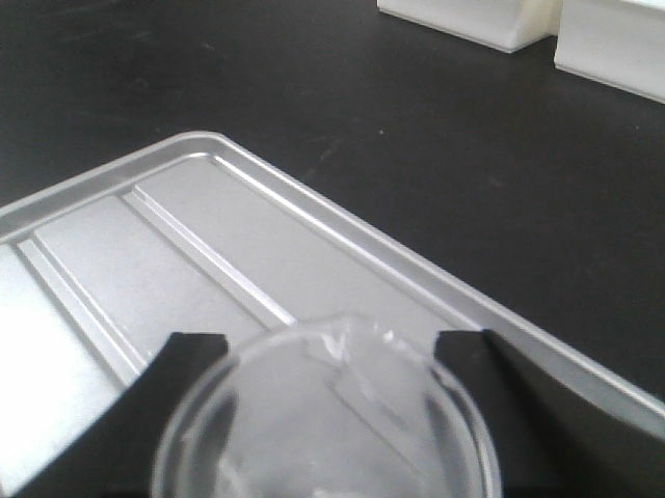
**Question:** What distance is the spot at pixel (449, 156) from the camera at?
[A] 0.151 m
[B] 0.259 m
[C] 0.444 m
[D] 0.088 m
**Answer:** B

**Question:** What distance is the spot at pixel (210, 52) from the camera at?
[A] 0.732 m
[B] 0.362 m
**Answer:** B

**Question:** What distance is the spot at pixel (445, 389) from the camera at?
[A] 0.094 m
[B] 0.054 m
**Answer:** A

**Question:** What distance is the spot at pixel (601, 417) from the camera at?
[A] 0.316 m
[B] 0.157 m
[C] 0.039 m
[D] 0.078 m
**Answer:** D

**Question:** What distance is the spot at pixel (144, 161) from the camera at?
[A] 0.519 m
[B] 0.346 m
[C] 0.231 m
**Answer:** C

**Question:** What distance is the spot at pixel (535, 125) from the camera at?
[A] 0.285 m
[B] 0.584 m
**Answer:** A

